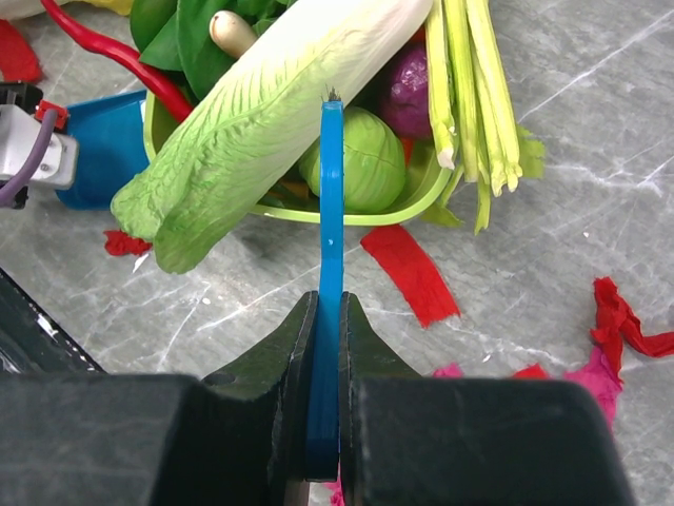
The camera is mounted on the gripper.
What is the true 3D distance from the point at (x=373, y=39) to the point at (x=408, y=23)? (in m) roughly 0.031 meters
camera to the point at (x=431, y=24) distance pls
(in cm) roughly 31.2 centimeters
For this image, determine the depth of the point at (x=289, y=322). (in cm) roughly 11.1 centimeters
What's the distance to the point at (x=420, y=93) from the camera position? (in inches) roughly 12.8 inches
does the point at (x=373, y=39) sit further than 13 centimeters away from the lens yes
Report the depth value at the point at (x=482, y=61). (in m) roughly 0.305 meters
